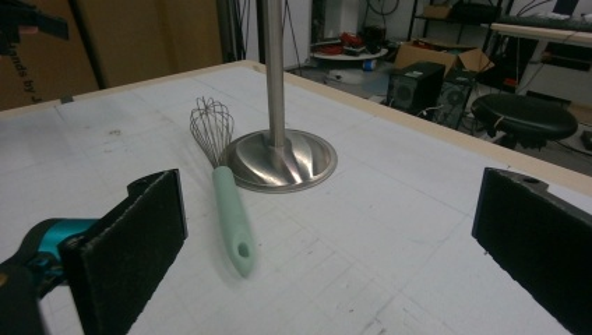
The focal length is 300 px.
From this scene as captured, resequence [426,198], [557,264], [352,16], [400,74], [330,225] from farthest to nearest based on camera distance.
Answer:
[352,16] > [400,74] > [426,198] > [330,225] > [557,264]

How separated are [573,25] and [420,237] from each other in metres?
1.442

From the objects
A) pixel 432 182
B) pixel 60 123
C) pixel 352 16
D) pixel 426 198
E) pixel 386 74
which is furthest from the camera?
pixel 352 16

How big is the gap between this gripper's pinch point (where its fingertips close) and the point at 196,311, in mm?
162

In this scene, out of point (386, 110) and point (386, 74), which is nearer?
point (386, 110)

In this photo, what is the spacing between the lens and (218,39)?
6.297 ft

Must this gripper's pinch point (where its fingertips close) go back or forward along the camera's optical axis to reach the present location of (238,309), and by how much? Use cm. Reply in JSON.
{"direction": "forward", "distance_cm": 10.5}

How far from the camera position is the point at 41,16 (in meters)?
0.385

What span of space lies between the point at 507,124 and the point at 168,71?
172.6cm

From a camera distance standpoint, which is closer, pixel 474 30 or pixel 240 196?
pixel 240 196

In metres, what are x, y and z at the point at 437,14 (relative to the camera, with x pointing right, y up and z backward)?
(1.370, 1.471, -2.907)

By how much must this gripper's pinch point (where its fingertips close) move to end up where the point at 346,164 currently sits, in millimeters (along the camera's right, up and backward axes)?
(54, 10, -263)

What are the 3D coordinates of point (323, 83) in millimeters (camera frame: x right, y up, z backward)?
(245, 747, -2699)

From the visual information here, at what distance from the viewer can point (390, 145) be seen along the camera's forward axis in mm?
413

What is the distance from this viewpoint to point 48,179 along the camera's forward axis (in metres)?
0.348

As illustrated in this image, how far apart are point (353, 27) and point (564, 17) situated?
222.5cm

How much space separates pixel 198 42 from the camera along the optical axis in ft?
6.061

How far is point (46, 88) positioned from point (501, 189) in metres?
2.001

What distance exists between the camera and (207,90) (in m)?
0.596

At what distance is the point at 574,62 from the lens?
1511 mm

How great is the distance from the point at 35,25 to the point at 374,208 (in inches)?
18.67

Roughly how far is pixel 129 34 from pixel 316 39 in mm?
1978

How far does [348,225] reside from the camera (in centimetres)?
28.8

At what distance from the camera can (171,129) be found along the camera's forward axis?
1.491 ft

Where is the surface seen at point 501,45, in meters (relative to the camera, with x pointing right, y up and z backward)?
(1.858, 1.098, -2.712)

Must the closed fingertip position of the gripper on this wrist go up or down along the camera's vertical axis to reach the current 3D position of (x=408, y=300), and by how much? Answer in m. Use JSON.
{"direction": "down", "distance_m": 0.092}

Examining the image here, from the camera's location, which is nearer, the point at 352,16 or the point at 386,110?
the point at 386,110
